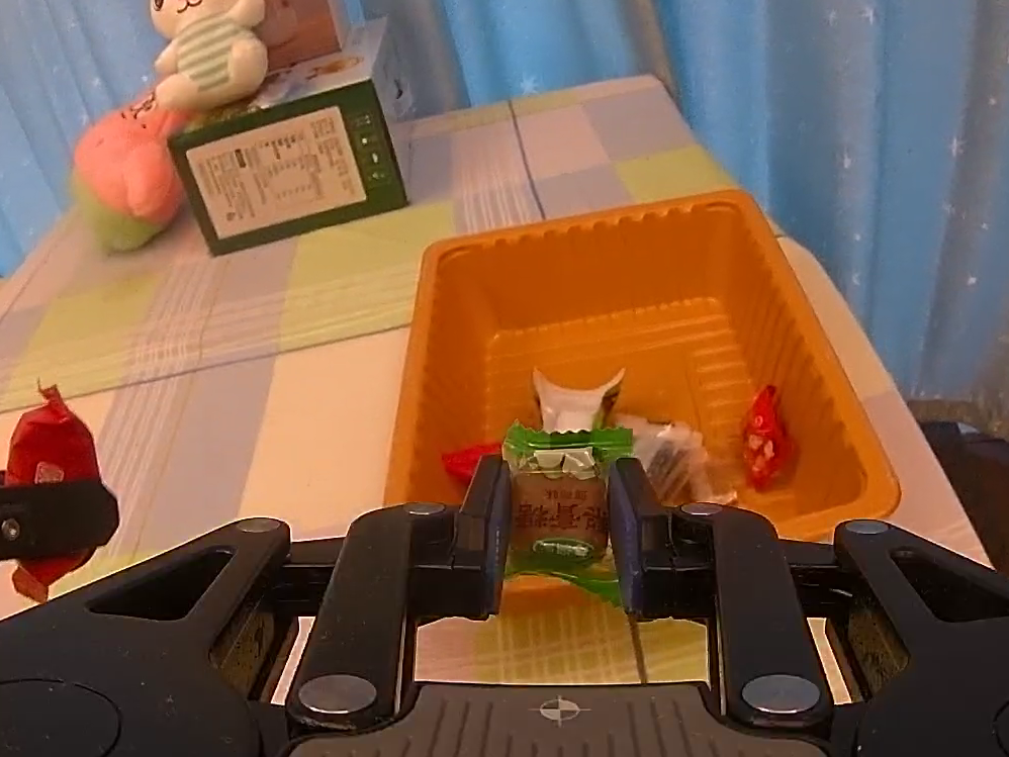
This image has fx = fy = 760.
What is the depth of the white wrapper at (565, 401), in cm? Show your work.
Real size ≈ 4.1 cm
Opposite edges: (537, 401), (615, 401)
Size in pixels = 615 - 537 = 78 px
Distance from the camera = focal length · real size / size in pixels = 760 · 4.1 / 78 = 39.9 cm
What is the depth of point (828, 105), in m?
0.90
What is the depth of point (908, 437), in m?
0.38
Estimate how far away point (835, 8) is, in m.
0.81
